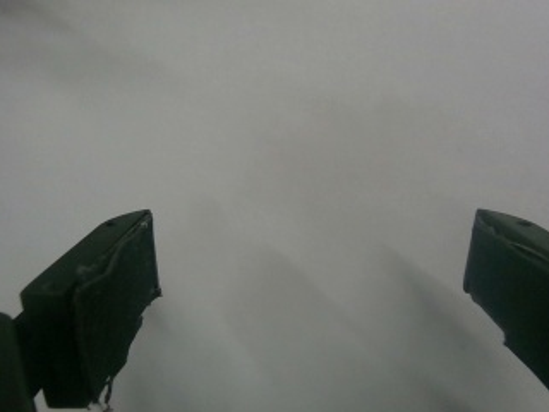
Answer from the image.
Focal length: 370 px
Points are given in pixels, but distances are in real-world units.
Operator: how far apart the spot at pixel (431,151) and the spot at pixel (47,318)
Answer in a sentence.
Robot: The real-world distance between the spot at pixel (431,151) and the spot at pixel (47,318) is approximately 0.132 metres.
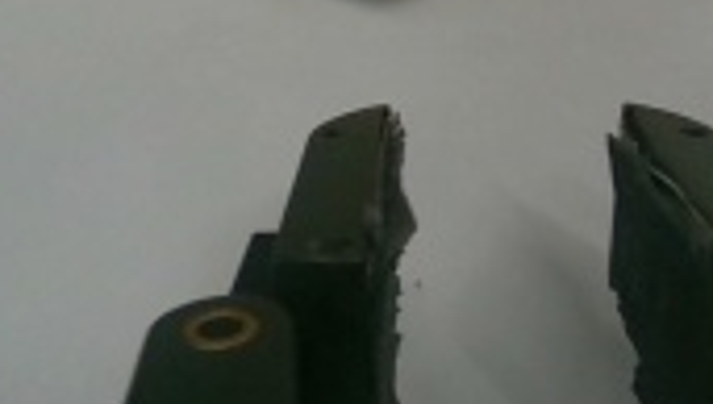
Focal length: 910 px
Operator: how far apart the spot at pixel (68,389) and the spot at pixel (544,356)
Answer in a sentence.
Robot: The real-world distance between the spot at pixel (68,389) and the spot at pixel (544,356) is approximately 0.062 metres.
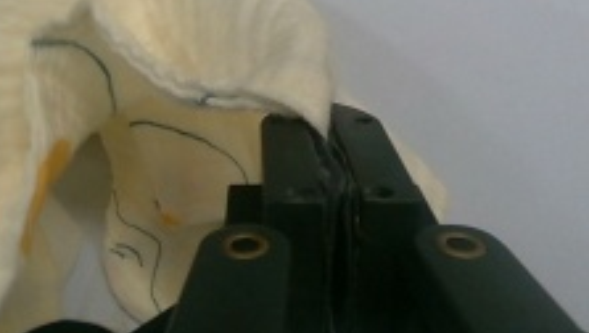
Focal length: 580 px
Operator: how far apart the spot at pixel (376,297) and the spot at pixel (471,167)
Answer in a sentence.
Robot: The real-world distance between the spot at pixel (376,297) and the spot at pixel (471,167) is approximately 0.142 metres.
